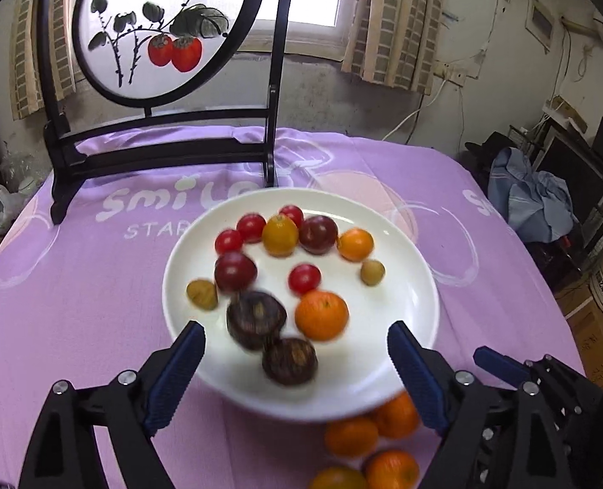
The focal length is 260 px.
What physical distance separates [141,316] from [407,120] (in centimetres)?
113.0

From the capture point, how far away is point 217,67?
0.739 ft

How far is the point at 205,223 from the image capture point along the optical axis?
0.851 ft

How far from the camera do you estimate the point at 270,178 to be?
12.91 inches

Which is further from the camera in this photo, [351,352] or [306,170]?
[306,170]

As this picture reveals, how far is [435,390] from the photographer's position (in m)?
0.07

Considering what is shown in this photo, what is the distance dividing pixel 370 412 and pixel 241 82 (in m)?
0.98

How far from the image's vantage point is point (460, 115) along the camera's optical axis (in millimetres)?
941

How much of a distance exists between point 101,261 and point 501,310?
19.25 inches

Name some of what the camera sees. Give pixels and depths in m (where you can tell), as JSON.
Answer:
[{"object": "dark red plum", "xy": [235, 271], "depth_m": 0.215}, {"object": "round painted panel", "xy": [165, 37]}, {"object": "white plate", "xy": [406, 308], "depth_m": 0.239}]

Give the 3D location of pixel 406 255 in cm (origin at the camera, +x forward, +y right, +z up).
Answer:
(27.1, 11.5, -1.2)

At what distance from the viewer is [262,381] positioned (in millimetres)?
174

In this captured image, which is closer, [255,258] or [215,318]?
[215,318]

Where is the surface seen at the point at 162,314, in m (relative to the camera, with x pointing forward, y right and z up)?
(0.210, -0.129, -0.064)

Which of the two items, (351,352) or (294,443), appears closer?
(294,443)

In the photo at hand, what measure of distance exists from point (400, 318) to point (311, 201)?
0.558ft

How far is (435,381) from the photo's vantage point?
0.07 meters

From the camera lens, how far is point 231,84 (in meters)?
0.78
